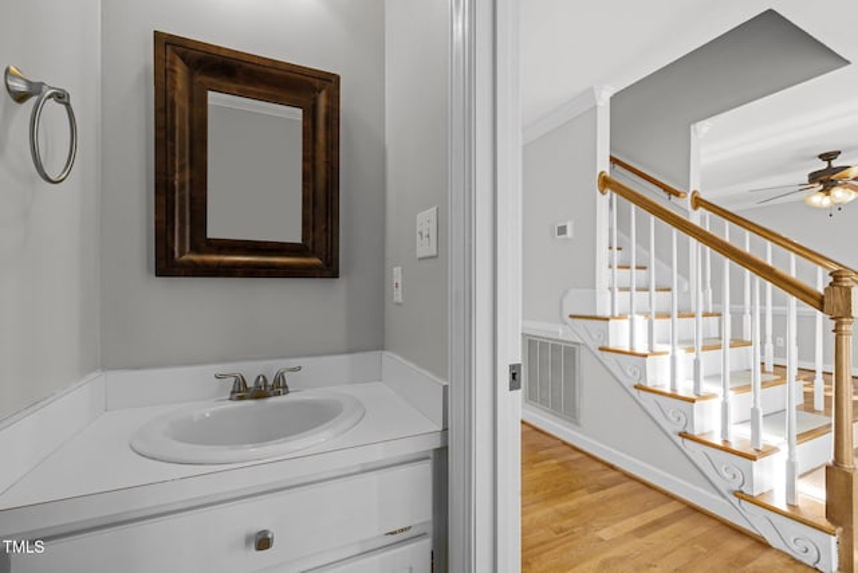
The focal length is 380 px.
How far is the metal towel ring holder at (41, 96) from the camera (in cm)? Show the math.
Edge pixels: (15, 66), (58, 184)
Real size ≈ 23.1 cm
Apparent size = sqrt((58 - 15)^2 + (184 - 66)^2) = 126 px
Distance = focal length * real size / apparent size = 380 * 23.1 / 126 = 69.7 cm
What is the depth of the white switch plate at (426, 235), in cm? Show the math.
Edge pixels: (426, 209), (426, 258)
Real size ≈ 12.7 cm
Apparent size = 258 - 209 = 49 px
Distance = focal length * real size / apparent size = 380 * 12.7 / 49 = 98.5 cm
